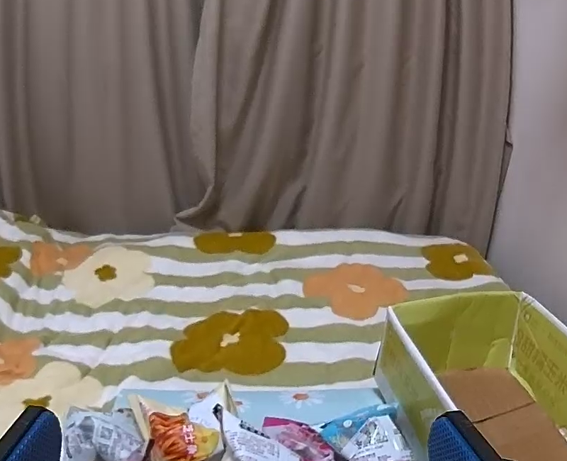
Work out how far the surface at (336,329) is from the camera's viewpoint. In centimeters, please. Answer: 102.5 centimeters.
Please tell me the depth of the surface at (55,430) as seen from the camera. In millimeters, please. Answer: 97 millimeters.
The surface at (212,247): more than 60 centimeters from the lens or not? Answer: Yes.
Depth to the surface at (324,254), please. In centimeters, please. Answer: 136.5 centimeters.
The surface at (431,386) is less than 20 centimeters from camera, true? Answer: No.
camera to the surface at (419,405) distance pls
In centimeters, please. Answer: 43.5 centimeters.
